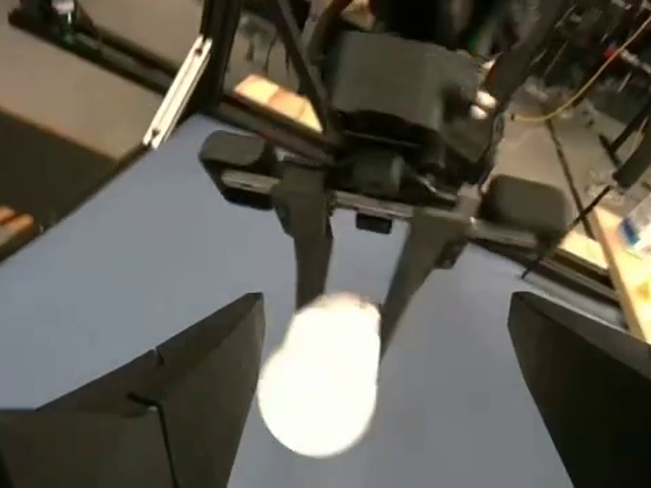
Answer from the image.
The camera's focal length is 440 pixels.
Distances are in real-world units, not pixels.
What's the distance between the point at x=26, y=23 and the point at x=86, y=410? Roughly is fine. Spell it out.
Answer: seven hundred forty-six millimetres
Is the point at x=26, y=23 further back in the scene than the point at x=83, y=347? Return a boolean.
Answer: true
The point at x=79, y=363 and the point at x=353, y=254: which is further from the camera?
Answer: the point at x=353, y=254
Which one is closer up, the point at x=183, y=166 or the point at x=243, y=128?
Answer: the point at x=183, y=166
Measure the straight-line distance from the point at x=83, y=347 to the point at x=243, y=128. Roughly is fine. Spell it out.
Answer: three hundred seventy-six millimetres
